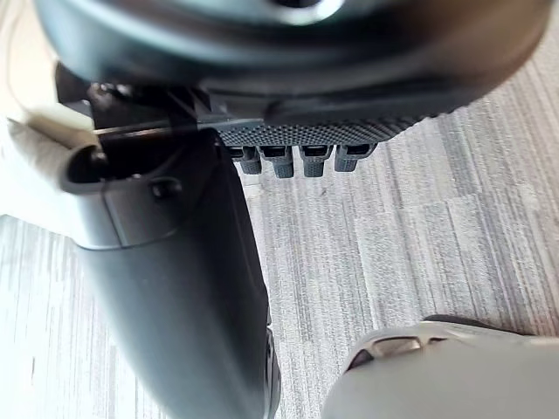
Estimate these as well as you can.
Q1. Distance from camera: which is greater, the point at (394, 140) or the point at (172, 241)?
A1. The more distant is the point at (394, 140).

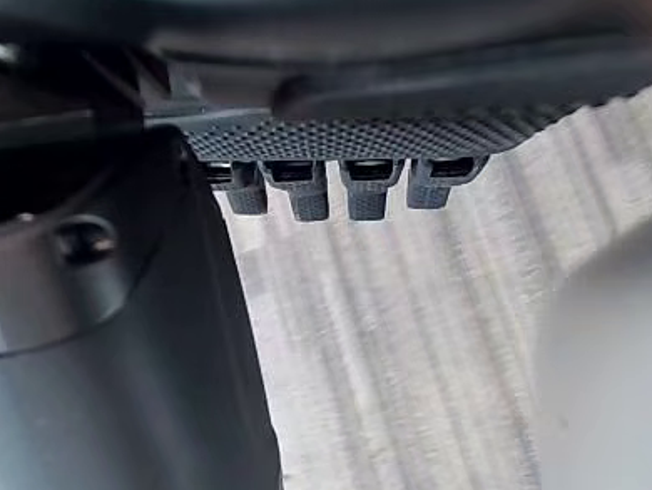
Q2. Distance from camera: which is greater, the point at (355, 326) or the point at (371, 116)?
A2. The more distant is the point at (355, 326).

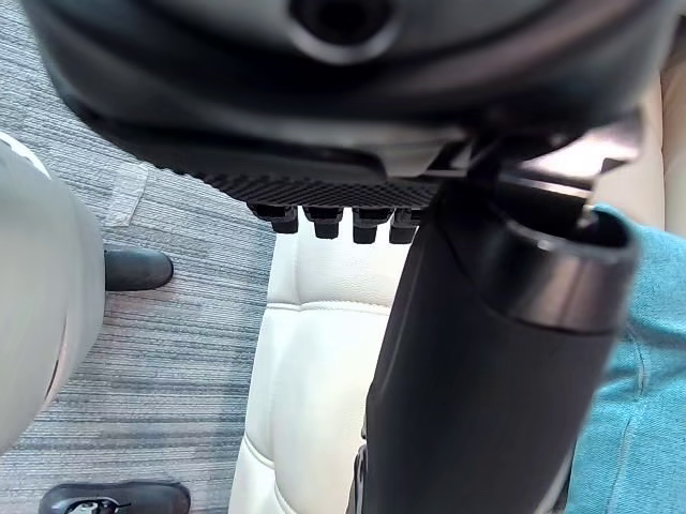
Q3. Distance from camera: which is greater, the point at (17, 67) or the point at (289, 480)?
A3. The more distant is the point at (17, 67).

